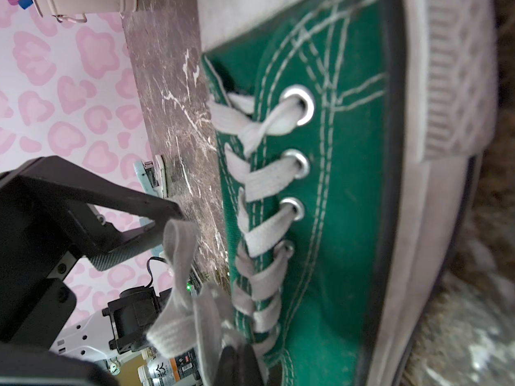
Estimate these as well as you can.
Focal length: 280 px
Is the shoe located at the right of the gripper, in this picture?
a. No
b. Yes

b

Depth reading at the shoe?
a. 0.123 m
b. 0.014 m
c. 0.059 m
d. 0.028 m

c

